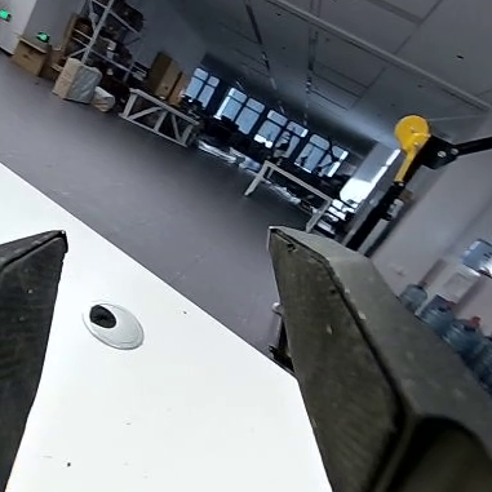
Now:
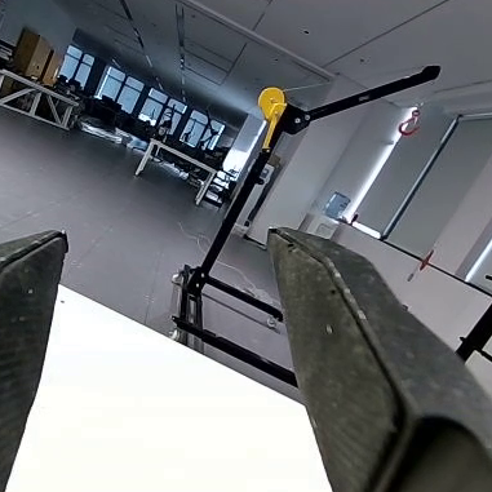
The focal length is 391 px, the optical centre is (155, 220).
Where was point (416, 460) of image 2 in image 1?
on the gripper
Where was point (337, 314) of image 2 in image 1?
on the gripper
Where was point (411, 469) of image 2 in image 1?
on the gripper
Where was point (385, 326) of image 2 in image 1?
on the gripper
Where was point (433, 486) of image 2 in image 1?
on the gripper
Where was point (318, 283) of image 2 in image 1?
on the gripper
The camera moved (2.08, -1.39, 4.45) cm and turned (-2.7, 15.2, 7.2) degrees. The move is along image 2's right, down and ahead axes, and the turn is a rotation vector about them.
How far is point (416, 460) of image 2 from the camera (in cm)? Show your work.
Same point in image 1: it moves with the camera, so can't triangulate
Depth ≈ 5.2 cm
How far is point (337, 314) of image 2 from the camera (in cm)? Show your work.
Same point in image 1: it moves with the camera, so can't triangulate
Depth ≈ 6.6 cm
